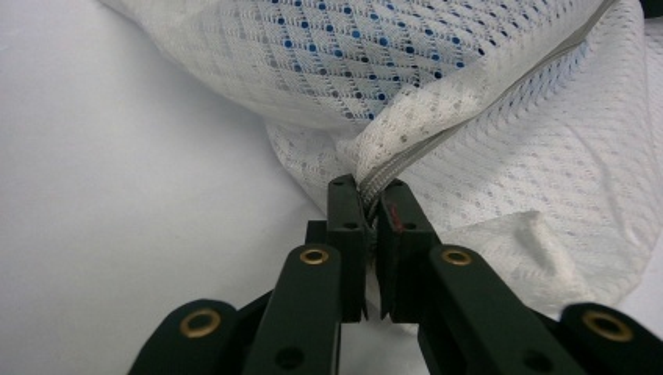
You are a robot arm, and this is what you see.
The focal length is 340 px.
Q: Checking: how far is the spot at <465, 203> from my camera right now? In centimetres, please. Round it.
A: 13 centimetres
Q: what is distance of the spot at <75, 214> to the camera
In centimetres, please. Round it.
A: 12 centimetres
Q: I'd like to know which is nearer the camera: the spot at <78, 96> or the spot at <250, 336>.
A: The spot at <250, 336>
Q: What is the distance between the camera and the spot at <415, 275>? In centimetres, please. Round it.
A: 7 centimetres
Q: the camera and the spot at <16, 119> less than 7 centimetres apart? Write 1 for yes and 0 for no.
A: 0
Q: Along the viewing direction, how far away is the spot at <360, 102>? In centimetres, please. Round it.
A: 12 centimetres
